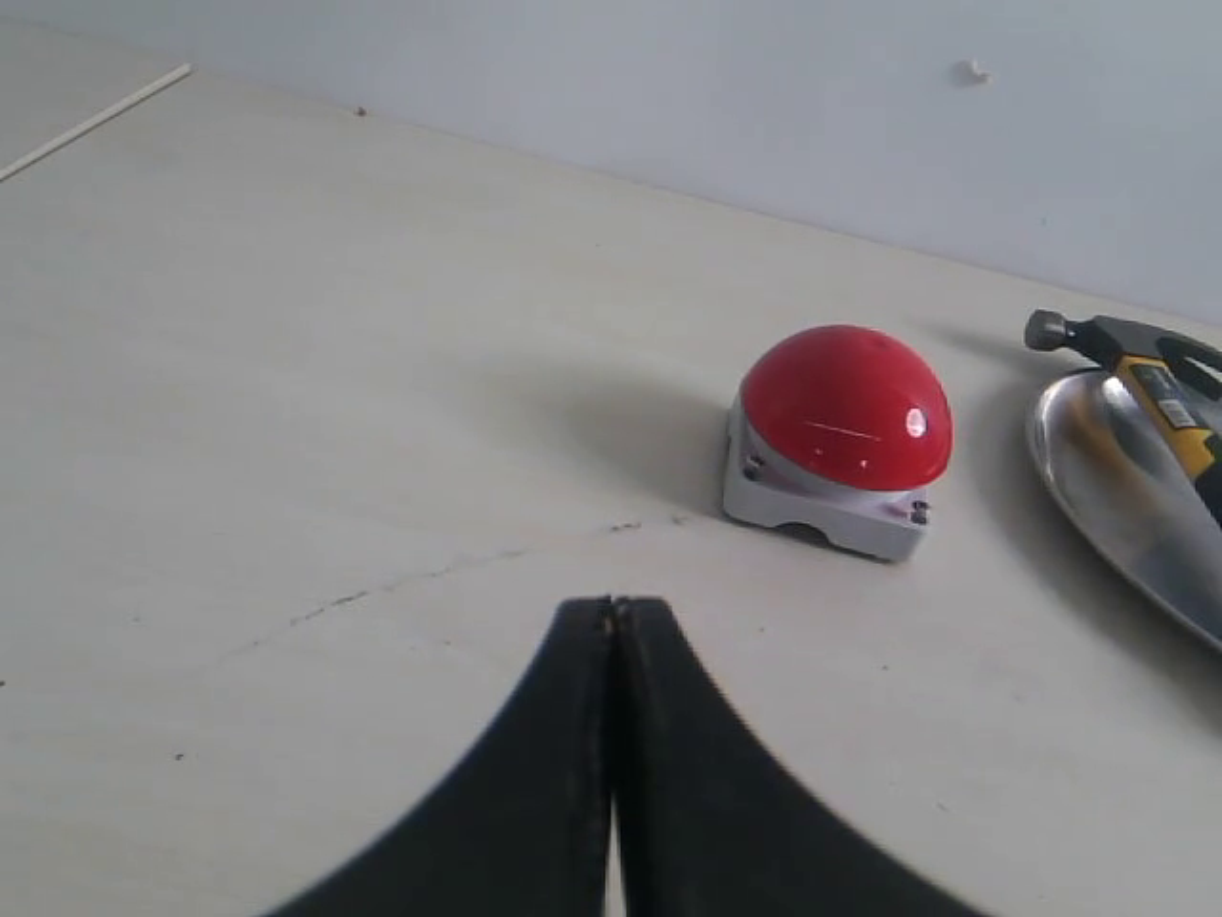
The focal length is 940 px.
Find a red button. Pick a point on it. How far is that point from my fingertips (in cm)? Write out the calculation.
Where the fingertips would meet: at (620, 666), depth ≈ 12.0 cm
Red button: at (842, 396), depth ≈ 38.0 cm
Forward = object depth - fingertip depth = 38.0 - 12.0 = 26.0 cm
Right of the fingertips ≈ 9.4 cm
Down from the fingertips ≈ -4.0 cm
Distance = √(forward² + right² + down²) = √(26.0² + 9.4² + (-4.0)²) = 27.9 cm
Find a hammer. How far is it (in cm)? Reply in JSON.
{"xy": [1152, 358], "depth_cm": 53.1}
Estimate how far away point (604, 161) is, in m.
0.681
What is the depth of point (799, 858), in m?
0.065
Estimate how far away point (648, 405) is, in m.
0.462
